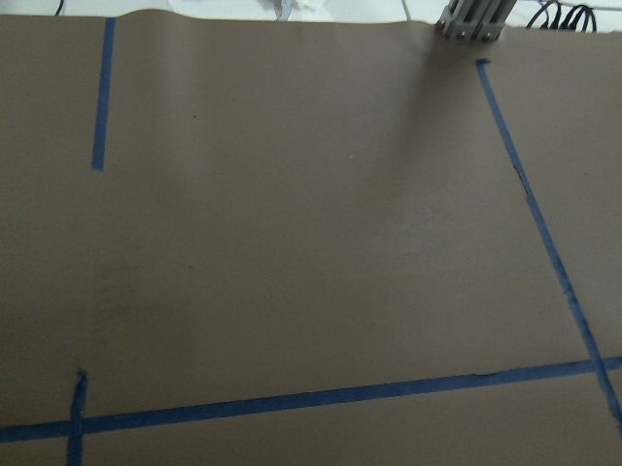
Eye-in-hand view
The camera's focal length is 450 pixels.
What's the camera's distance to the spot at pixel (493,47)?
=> 52.7 centimeters
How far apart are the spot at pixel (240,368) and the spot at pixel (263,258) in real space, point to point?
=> 9.0 centimeters
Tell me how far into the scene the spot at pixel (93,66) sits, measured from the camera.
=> 43.8 centimeters
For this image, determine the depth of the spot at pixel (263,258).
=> 37.5 centimeters
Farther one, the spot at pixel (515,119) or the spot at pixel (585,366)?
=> the spot at pixel (515,119)
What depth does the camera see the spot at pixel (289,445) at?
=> 31.6 centimeters
